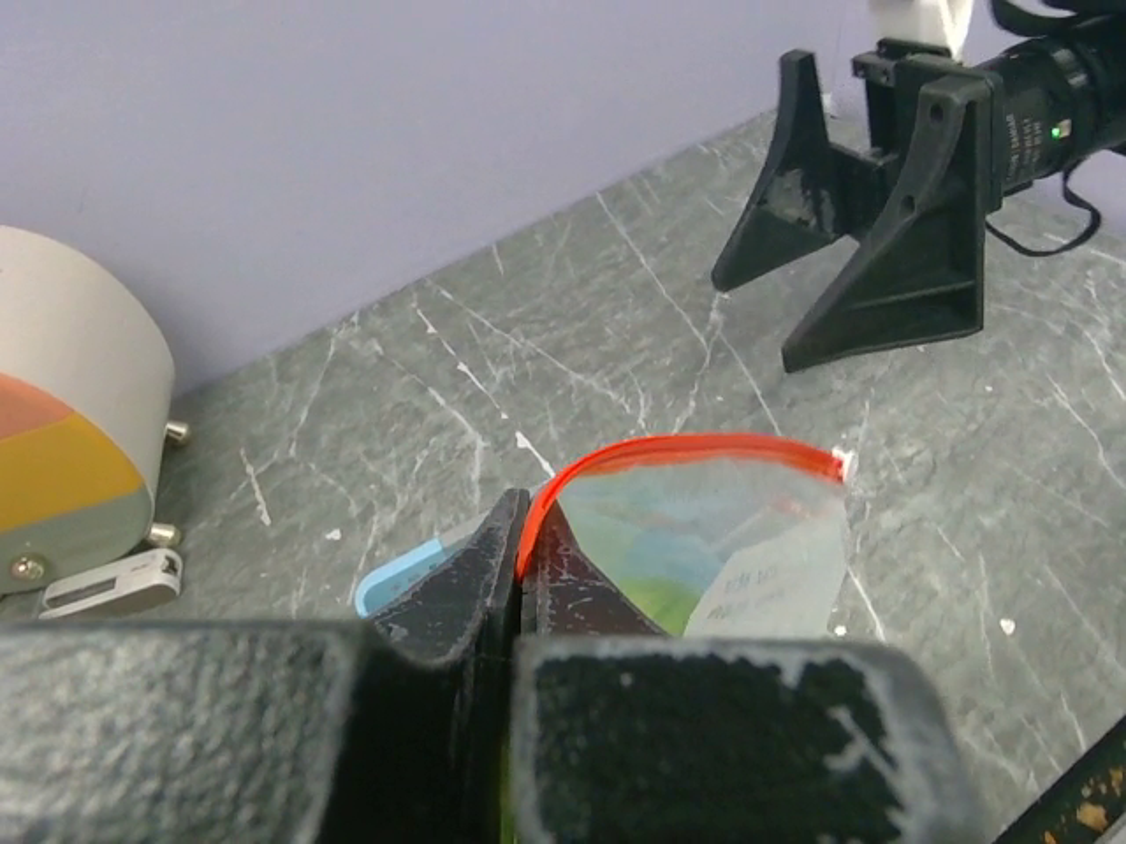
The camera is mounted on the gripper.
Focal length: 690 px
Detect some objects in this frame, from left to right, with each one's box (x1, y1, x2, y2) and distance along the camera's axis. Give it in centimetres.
white gray plastic device: [39, 549, 183, 619]; 53.8 cm
light blue plastic object: [354, 517, 482, 619]; 44.1 cm

